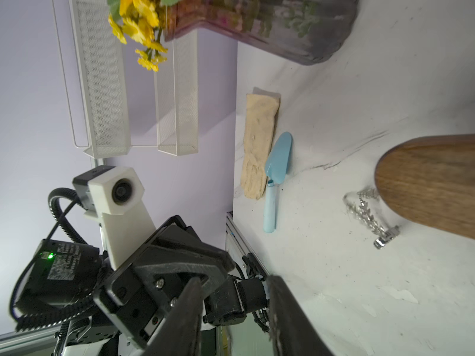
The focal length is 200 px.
To be in line with the vase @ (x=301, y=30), the fingertips should slide 7.5 cm to the right.
Projected onto the approach axis, the distance from the fingertips to the vase comes to 21.1 cm.
To line the gripper up with the vase in its own frame, it must move 12.3 cm up.
